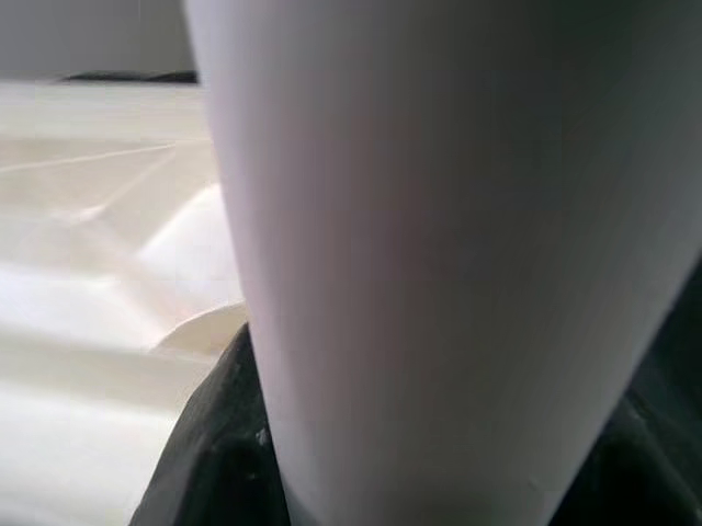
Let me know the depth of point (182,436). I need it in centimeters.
6.2
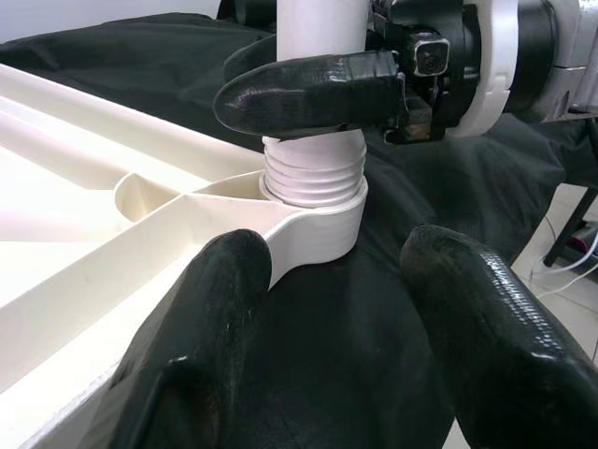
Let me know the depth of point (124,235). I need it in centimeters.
14.3
